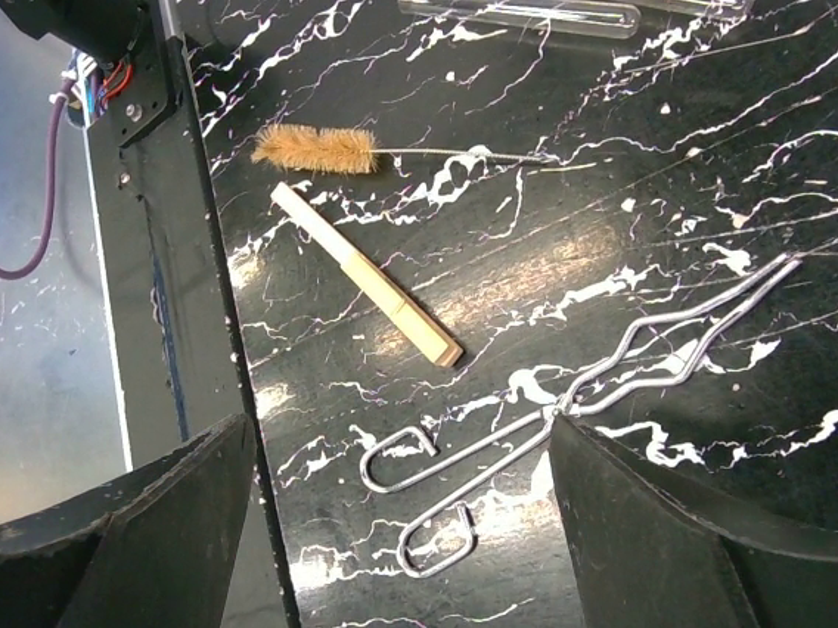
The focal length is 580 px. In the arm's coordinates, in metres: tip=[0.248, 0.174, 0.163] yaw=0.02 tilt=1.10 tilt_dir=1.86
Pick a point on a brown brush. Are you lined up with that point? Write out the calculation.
Brown brush: at (301, 148)
Going straight down, the gripper lands at: (553, 437)
Error right in the image ≈ -0.145 m
Error up in the image ≈ 0.184 m
Image right, in the arm's axes = (cos(yaw), sin(yaw)) = (cos(0.02), sin(0.02)) = (1.000, 0.020)
Image up, in the arm's axes = (-sin(yaw), cos(yaw)) = (-0.020, 1.000)
Move = error right × image right + error up × image up = -0.145 × (1.000, 0.020) + 0.184 × (-0.020, 1.000) = (-0.149, 0.181) m
New position = tip + move = (0.248, 0.174) + (-0.149, 0.181) = (0.099, 0.355) m
Distance to move = √((-0.149)² + 0.181²) = 0.234 m
Lined up (within 0.02 m)? 0.234 ≥ 0.02, so no
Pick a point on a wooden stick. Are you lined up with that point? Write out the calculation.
Wooden stick: at (396, 304)
Going straight down, the gripper lands at: (553, 437)
Error right in the image ≈ -0.079 m
Error up in the image ≈ 0.075 m
Image right, in the arm's axes = (cos(yaw), sin(yaw)) = (cos(0.02), sin(0.02)) = (1.000, 0.020)
Image up, in the arm's axes = (-sin(yaw), cos(yaw)) = (-0.020, 1.000)
Move = error right × image right + error up × image up = -0.079 × (1.000, 0.020) + 0.075 × (-0.020, 1.000) = (-0.081, 0.073) m
New position = tip + move = (0.248, 0.174) + (-0.081, 0.073) = (0.167, 0.247) m
Distance to move = √((-0.081)² + 0.073²) = 0.109 m
Lined up (within 0.02 m)? 0.109 ≥ 0.02, so no
